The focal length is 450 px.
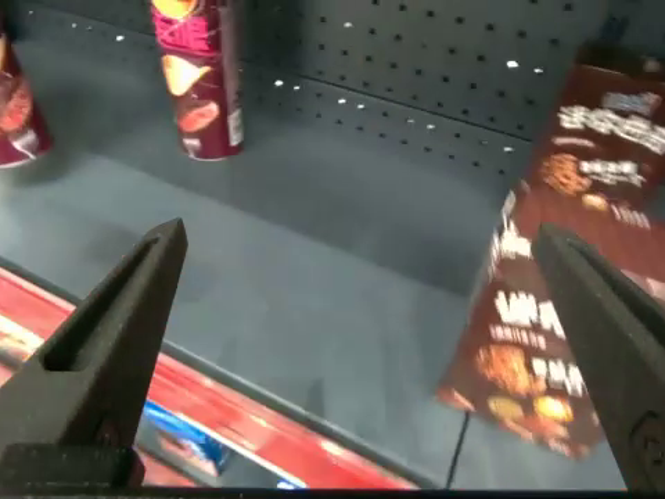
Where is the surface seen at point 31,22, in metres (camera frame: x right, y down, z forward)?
(-0.397, -0.299, 0.589)

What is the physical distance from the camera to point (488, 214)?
0.41 m

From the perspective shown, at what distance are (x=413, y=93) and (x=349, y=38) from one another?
79mm

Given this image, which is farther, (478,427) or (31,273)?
(31,273)

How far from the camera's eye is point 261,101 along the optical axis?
1.678ft

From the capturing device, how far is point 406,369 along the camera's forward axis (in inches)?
12.15

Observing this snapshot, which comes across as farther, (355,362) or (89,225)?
(89,225)

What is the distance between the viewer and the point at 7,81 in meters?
0.36

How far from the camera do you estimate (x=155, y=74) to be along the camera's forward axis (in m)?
0.54

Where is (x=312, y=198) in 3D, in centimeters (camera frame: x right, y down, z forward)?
(-1.9, -4.7, 41.7)

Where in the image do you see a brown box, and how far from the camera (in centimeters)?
(660,259), 18.8 centimeters

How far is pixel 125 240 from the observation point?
0.37 metres

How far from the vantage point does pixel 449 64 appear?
0.40 m

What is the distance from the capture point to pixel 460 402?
283 millimetres

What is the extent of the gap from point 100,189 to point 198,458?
36.9cm

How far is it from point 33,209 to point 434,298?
0.35 m

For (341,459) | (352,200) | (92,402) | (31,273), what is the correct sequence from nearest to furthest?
(92,402) < (341,459) < (31,273) < (352,200)

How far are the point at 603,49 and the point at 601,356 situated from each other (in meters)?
0.33
